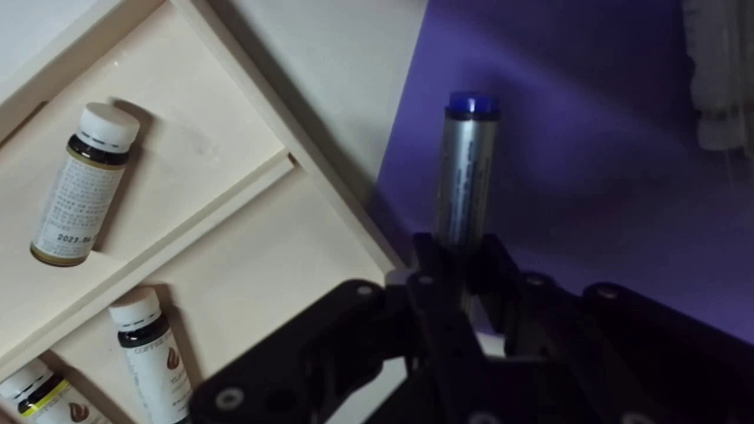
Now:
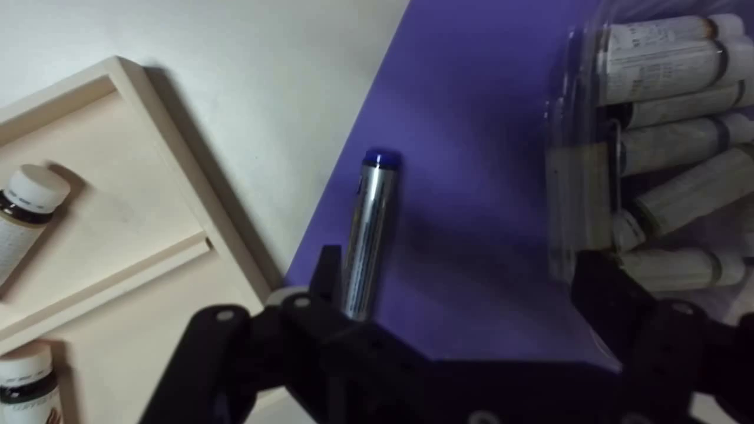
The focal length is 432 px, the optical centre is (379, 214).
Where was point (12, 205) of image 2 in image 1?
[88, 147]
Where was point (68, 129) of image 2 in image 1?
[123, 58]
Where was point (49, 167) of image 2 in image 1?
[114, 104]
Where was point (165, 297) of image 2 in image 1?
[256, 228]
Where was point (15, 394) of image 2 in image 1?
[133, 338]
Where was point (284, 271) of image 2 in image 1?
[372, 179]
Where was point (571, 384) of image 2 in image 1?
on the gripper
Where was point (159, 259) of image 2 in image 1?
[244, 187]
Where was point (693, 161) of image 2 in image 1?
out of view
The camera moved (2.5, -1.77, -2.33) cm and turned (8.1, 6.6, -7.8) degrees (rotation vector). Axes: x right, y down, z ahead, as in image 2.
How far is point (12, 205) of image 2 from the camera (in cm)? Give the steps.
Match in image 1: (88, 147)
Lens distortion: small
With the camera's turn undone = (88, 147) rotated by (-8.1, -6.6, 7.8) degrees = (25, 160)
Disparity in y = 160 - 205 = -45 px
Pixels from centre = 160 - 214 = -54 px
Depth = (focal length * move down - pixels from centre * move ahead) / disparity = (432 * (-1.77) - (-54) * (-2.33)) / (-45) = (-764.64 - 125.82) / (-45) = -890.46 / (-45) = 19.8 cm
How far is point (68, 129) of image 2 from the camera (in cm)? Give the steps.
Match in image 1: (123, 58)
Lens distortion: small
With the camera's turn undone = (123, 58) rotated by (-8.1, -6.6, 7.8) degrees = (86, 78)
Disparity in y = 78 - 129 = -51 px
Pixels from centre = 78 - 214 = -136 px
Depth = (focal length * move down - pixels from centre * move ahead) / disparity = (432 * (-1.77) - (-136) * (-2.33)) / (-51) = (-764.64 - 316.88) / (-51) = -1081.52 / (-51) = 21.2 cm
